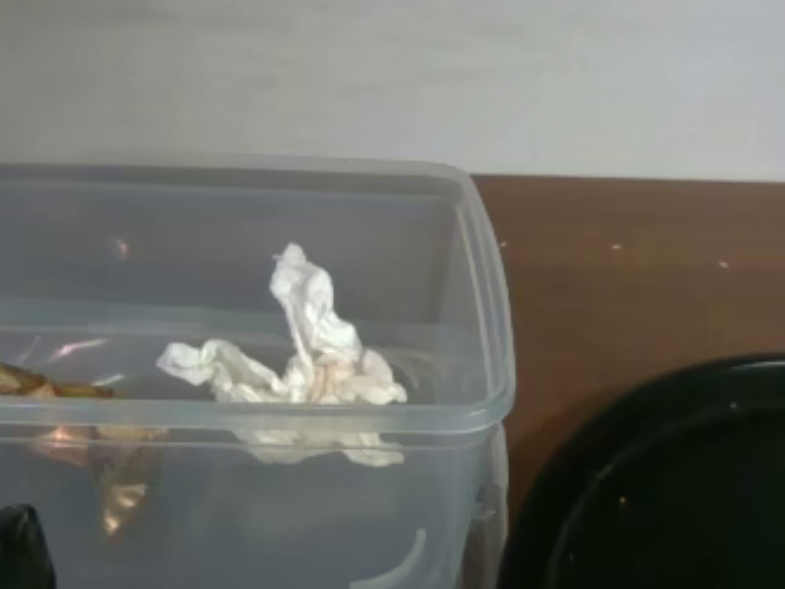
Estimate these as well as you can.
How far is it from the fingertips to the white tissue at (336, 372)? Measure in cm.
23.7 centimeters.
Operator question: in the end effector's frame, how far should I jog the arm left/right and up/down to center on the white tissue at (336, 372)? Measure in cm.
Left: 3.9 centimeters and down: 11.1 centimeters.
